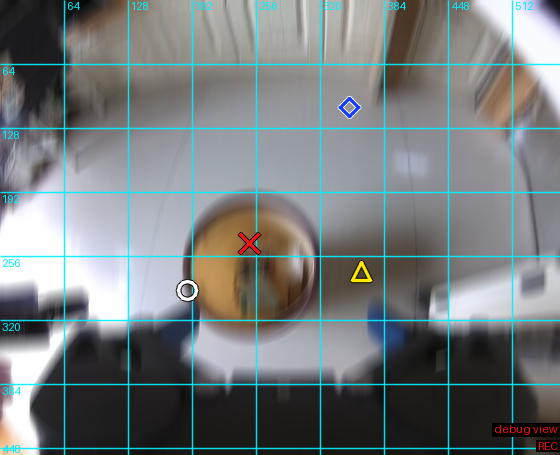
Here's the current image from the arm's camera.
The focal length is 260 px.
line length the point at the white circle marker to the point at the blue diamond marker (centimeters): 80.5
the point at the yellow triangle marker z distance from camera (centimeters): 66.7
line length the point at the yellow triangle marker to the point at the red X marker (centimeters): 29.9
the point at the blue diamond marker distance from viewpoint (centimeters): 83.2
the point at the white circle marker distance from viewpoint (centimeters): 43.0
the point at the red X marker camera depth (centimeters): 60.8
